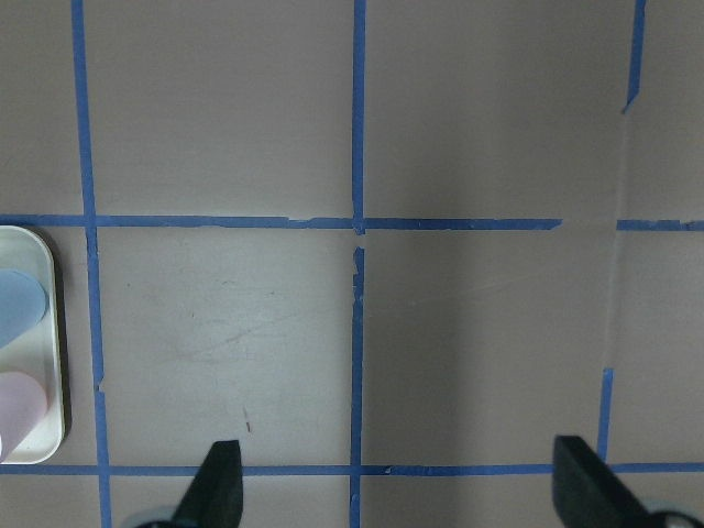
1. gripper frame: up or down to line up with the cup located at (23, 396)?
Down.
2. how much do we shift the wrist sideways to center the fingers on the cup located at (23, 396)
30.3 centimeters to the left.
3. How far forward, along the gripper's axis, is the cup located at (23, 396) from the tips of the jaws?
Around 27.6 centimeters.
